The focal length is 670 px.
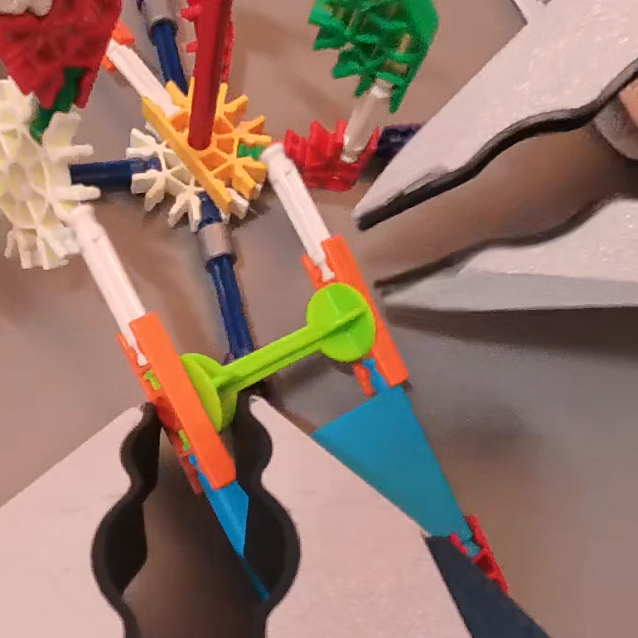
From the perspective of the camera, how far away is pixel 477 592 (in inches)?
3.31

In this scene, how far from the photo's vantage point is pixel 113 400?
161 millimetres

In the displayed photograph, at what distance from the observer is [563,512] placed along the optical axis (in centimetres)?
18.9

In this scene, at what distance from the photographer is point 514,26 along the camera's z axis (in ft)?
0.884

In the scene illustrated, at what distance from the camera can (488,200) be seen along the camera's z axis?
0.231 metres

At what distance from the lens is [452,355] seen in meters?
0.201

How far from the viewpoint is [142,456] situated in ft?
0.370

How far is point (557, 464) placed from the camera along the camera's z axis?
0.641 feet

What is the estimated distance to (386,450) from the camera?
15.7 centimetres
